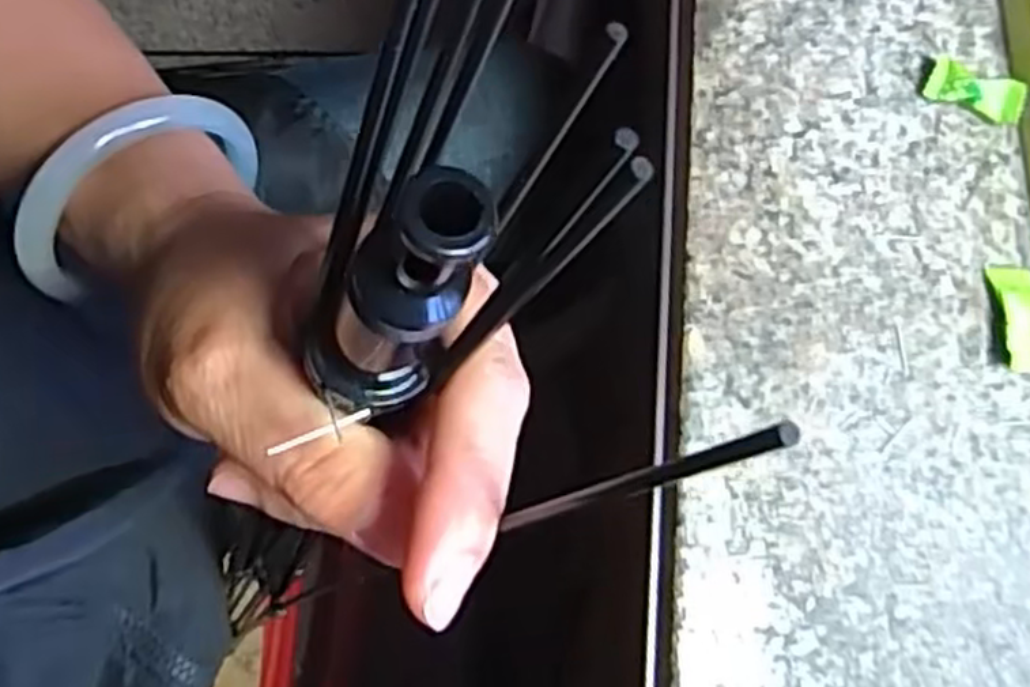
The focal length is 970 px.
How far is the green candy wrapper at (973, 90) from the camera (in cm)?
37.2
